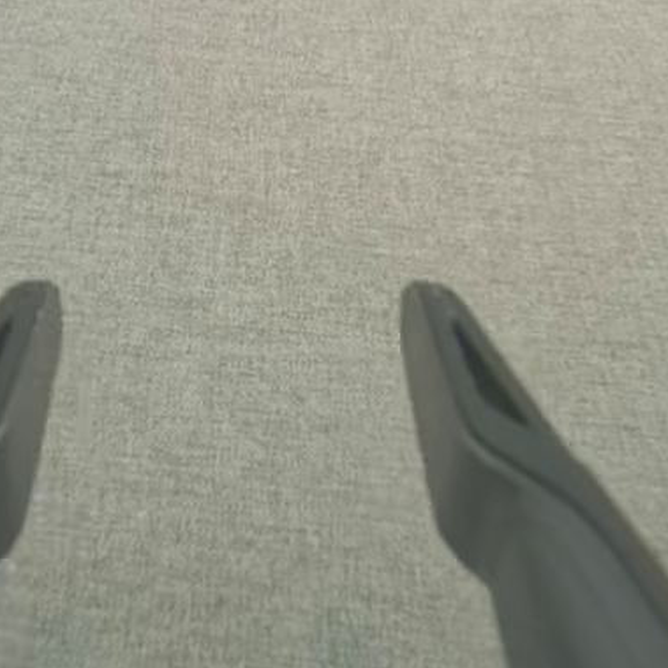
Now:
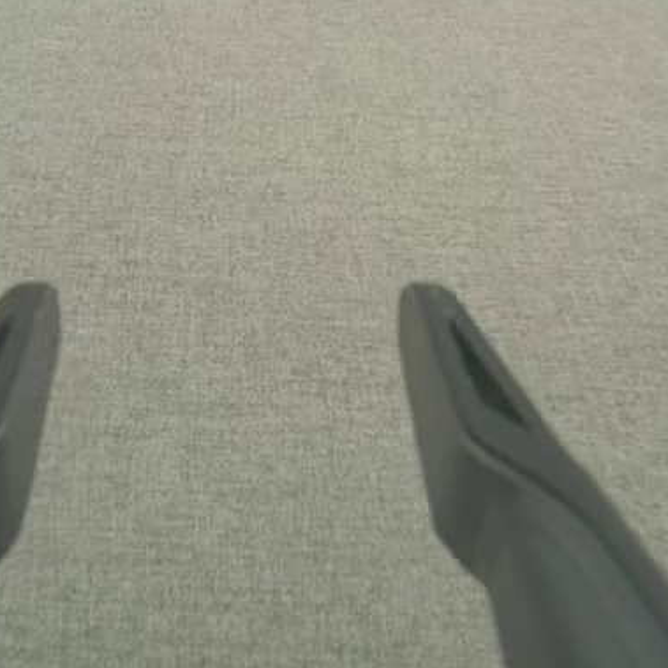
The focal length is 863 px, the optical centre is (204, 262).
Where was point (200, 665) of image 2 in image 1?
[216, 604]
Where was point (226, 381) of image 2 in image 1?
[257, 305]
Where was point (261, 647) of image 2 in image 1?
[283, 590]
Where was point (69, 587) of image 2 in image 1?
[78, 514]
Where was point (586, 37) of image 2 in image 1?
out of view
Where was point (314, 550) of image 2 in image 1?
[345, 490]
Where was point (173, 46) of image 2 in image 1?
out of view
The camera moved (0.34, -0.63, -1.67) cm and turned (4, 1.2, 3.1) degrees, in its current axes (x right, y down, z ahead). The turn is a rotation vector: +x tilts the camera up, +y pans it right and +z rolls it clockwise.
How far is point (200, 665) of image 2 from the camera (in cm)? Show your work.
Same point in image 1: (216, 604)
Lens distortion: small
Corrected for the turn = (216, 604) rotated by (-4, -1.2, -3.1) degrees = (219, 675)
Shift in x = 219 − 200 = 19 px
Pixels from centre = 219 − 204 = 15 px
Depth = (focal length × move right − pixels from centre × move ahead) / shift = (863 × 0.34 − 15 × (-1.67)) / 19 = (293.42 − (-25.05)) / 19 = 318.47 / 19 = 16.8 cm
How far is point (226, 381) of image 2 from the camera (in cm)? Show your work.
Same point in image 1: (257, 305)
Lens distortion: small
Corrected for the turn = (257, 305) rotated by (-4, -1.2, -3.1) degrees = (243, 363)
Shift in y = 363 − 381 = -18 px
Pixels from centre = 363 − 262 = 101 px
Depth = (focal length × move down − pixels from centre × move ahead) / shift = (863 × (-0.63) − 101 × (-1.67)) / (-18) = (-543.69 − (-168.67)) / (-18) = -375.02 / (-18) = 20.8 cm
